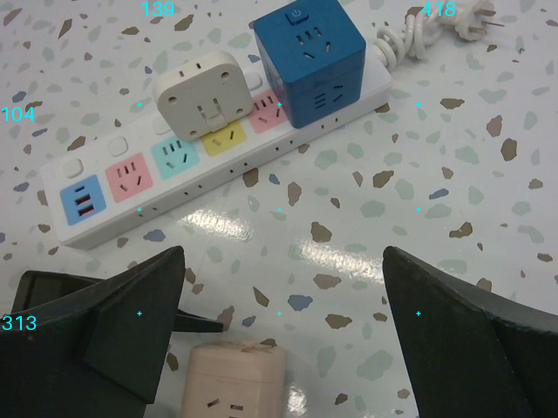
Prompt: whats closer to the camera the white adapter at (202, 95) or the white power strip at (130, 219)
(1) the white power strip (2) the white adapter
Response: 2

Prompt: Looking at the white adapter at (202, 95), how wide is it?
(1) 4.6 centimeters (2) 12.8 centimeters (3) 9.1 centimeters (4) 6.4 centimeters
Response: 4

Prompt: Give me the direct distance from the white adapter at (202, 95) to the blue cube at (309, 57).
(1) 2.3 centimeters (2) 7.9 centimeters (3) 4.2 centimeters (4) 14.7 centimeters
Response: 2

